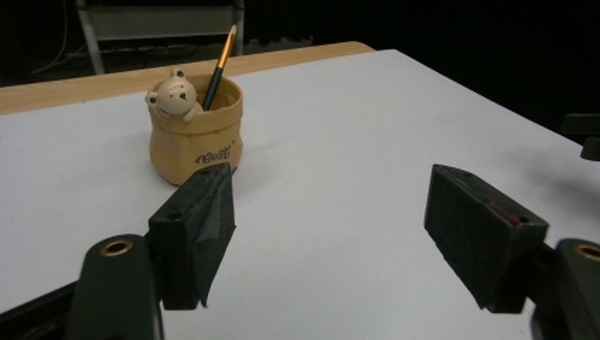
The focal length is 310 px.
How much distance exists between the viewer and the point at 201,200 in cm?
7.6

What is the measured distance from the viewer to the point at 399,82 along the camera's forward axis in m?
0.56

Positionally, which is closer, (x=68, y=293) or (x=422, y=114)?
(x=68, y=293)

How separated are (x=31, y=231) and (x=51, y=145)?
10.7cm

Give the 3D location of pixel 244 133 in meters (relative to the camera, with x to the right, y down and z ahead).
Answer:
(-0.064, -0.042, 0.357)

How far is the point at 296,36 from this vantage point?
98.73 inches

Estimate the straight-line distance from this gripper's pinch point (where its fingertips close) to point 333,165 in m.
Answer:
0.23

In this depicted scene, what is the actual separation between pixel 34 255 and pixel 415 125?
44.3 centimetres

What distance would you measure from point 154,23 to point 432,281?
1.77 meters

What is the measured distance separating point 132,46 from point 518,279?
2231 millimetres

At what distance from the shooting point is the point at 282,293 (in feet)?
0.72

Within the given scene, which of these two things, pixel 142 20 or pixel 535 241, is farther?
pixel 142 20

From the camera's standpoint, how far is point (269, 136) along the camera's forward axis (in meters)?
0.36

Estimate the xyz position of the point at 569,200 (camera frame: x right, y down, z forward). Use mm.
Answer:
(336, 38, 377)

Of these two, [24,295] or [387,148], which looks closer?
[24,295]

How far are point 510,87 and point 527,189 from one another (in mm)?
492

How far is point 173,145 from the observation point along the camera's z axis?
0.25m

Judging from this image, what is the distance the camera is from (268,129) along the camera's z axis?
37.1 cm

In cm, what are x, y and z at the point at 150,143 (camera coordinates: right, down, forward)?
(-13.3, -2.3, 27.4)

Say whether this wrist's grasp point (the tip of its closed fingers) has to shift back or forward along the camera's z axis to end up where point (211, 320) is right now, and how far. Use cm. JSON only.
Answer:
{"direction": "forward", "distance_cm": 8.4}

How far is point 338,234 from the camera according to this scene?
0.27 meters

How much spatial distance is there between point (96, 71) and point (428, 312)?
1.70 meters

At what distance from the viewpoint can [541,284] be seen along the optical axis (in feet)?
0.21

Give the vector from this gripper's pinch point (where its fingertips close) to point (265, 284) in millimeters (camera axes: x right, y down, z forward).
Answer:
(-35, 77, 111)

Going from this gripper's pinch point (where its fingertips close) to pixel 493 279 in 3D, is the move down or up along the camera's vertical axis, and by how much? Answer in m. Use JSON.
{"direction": "down", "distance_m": 0.019}

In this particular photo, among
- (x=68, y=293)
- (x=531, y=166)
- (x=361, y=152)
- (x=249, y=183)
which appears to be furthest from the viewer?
(x=531, y=166)

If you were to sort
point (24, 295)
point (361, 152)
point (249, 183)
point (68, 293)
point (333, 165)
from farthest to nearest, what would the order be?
point (361, 152) → point (333, 165) → point (249, 183) → point (24, 295) → point (68, 293)
